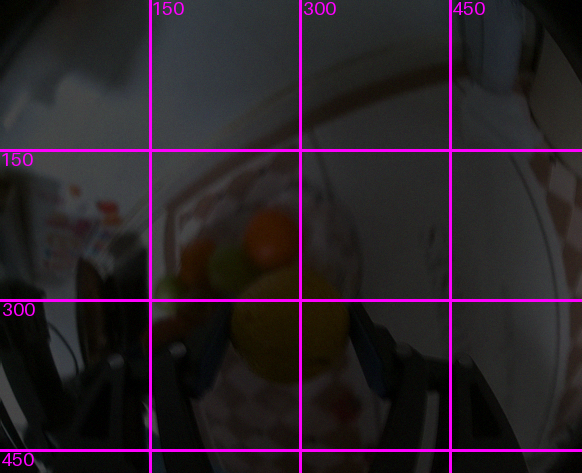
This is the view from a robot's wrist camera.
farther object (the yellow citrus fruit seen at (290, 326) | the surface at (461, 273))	the surface at (461, 273)
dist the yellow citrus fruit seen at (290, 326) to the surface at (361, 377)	16.5 cm
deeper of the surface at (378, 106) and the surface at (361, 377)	the surface at (378, 106)
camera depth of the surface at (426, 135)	19.8 cm
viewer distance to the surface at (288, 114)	26.4 cm
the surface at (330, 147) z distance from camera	25.7 cm
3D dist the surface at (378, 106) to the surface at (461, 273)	22.3 cm
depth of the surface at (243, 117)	26.8 cm
